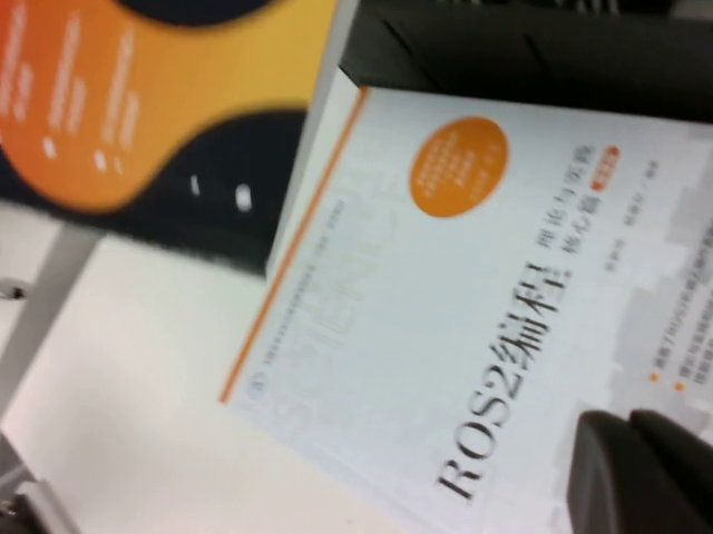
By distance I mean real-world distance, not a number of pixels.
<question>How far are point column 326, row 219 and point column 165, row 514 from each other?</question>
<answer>About 8.2 inches apart.</answer>
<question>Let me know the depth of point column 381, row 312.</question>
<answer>Point column 381, row 312 sits about 12.0 inches away.</answer>
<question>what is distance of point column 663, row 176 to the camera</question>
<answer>Maybe 9.7 inches.</answer>
